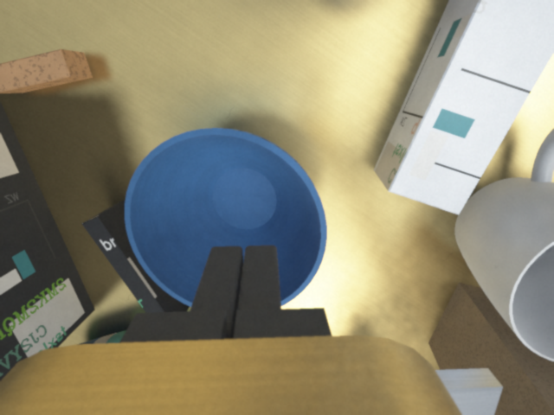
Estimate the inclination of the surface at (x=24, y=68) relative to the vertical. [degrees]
90°
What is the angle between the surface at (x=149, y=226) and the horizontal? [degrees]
73°
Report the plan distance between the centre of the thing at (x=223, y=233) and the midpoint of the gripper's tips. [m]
0.02 metres
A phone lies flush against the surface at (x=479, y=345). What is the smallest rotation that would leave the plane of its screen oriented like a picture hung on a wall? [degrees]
0°
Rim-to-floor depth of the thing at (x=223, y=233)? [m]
0.06 metres
